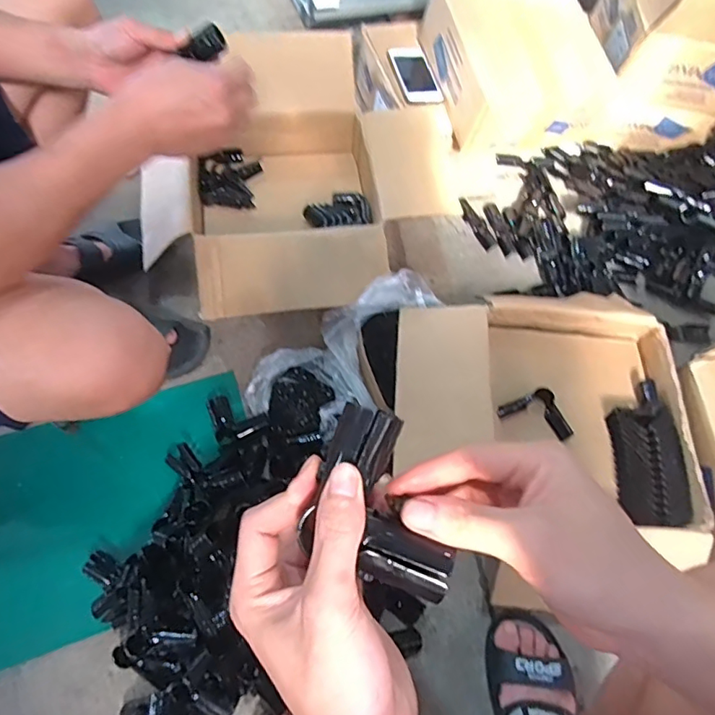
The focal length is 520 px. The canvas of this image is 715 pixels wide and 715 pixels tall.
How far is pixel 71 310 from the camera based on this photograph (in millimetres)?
462

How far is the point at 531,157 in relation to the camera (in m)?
1.15

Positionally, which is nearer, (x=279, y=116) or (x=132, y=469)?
(x=132, y=469)

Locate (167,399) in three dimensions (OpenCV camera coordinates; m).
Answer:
(-0.304, 0.068, 0.830)

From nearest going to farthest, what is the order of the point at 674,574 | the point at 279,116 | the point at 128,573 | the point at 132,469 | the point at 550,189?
the point at 674,574
the point at 128,573
the point at 132,469
the point at 279,116
the point at 550,189

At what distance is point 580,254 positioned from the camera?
38.55 inches

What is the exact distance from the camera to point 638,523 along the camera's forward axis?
692 mm

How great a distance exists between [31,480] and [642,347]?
3.156 ft

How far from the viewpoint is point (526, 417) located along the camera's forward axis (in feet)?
2.56

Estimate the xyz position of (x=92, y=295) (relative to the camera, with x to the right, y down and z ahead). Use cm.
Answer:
(-24.5, -5.7, 48.0)

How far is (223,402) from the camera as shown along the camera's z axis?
803 mm

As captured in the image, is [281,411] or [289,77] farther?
[289,77]

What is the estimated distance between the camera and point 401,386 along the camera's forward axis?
754 mm

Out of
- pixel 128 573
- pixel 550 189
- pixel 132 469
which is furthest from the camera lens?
pixel 550 189

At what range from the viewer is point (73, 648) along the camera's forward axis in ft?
2.19

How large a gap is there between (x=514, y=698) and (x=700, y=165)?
1096mm

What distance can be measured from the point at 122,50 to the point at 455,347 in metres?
0.55

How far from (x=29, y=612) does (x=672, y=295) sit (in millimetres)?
1163

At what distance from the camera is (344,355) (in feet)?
2.69

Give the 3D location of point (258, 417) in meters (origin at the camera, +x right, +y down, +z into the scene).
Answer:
(-0.154, 0.094, 0.805)

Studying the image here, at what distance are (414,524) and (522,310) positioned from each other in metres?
0.63

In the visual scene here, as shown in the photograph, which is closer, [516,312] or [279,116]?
[516,312]

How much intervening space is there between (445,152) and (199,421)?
715 millimetres
